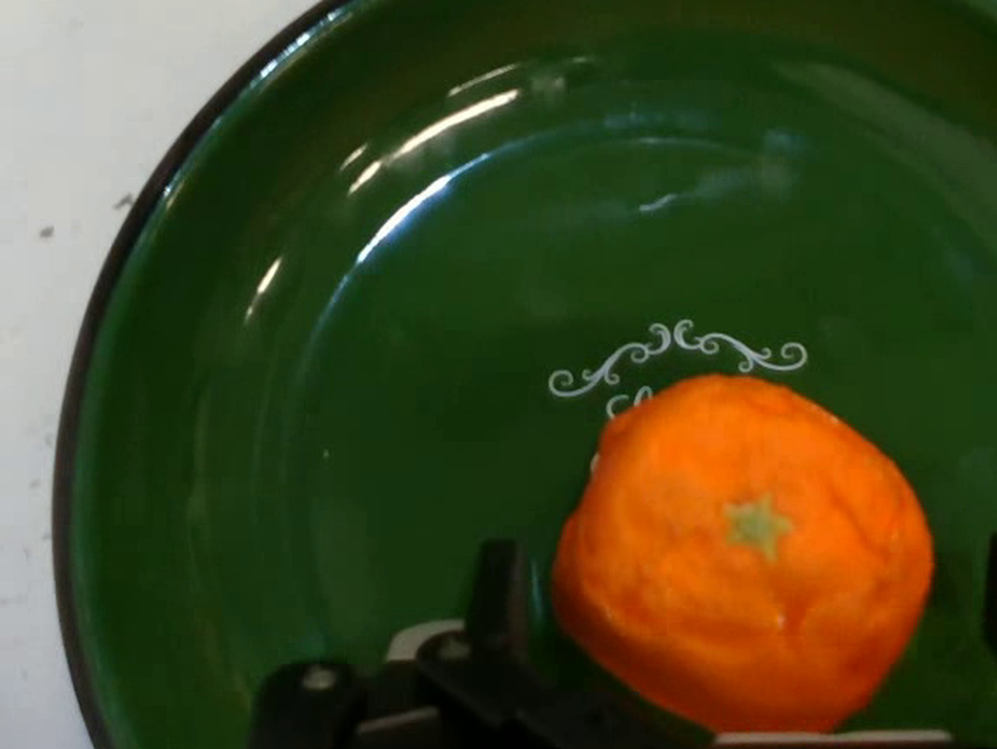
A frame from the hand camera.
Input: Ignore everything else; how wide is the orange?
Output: Looks like 57mm.
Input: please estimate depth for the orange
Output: I'd say 165mm.
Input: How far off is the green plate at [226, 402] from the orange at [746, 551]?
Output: About 111mm.
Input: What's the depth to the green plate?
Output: 215mm.
